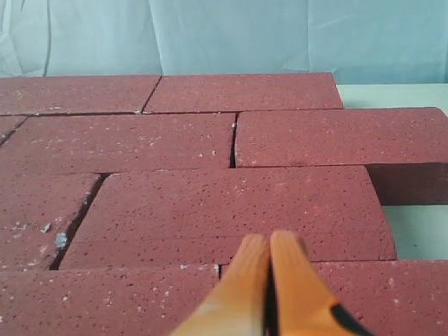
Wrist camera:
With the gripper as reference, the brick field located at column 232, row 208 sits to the left.
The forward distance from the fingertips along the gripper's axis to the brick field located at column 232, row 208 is 8 inches.
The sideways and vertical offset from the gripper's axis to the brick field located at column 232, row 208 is 1 inch to the left and 4 inches down.
